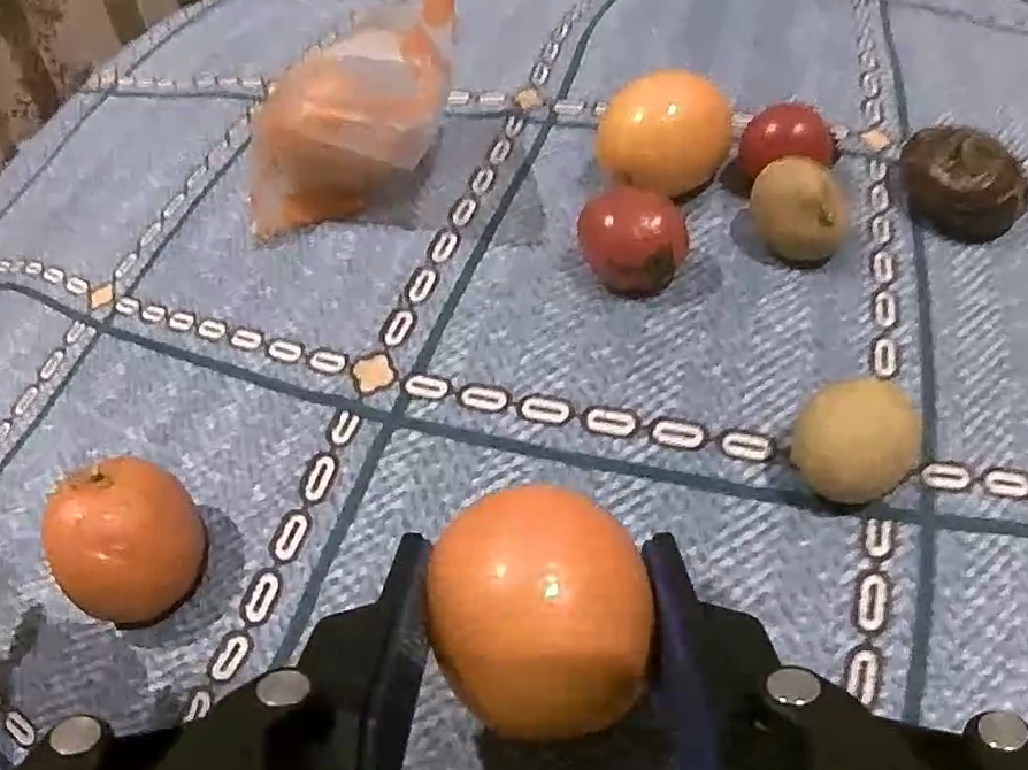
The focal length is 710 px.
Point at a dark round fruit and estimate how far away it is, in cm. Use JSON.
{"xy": [631, 235], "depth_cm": 17.2}
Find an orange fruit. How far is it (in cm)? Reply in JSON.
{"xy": [536, 582], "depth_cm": 9.9}
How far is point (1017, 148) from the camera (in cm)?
19.8
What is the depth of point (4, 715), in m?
0.128
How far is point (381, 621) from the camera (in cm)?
9.4
